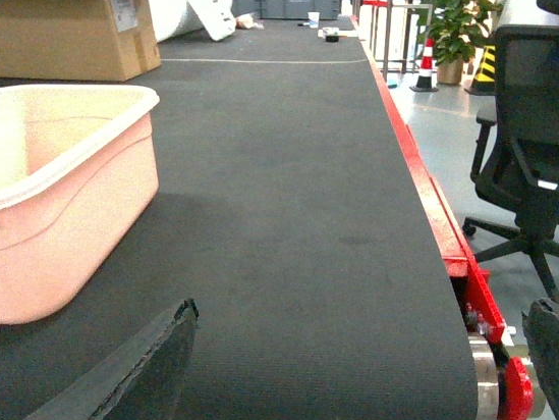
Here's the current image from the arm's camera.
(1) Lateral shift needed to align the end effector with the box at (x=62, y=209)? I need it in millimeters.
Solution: For the box at (x=62, y=209): 243 mm left.
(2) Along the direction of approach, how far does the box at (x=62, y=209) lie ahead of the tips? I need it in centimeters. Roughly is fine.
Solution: 23 cm forward.
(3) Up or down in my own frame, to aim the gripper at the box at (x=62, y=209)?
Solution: Move the gripper down.
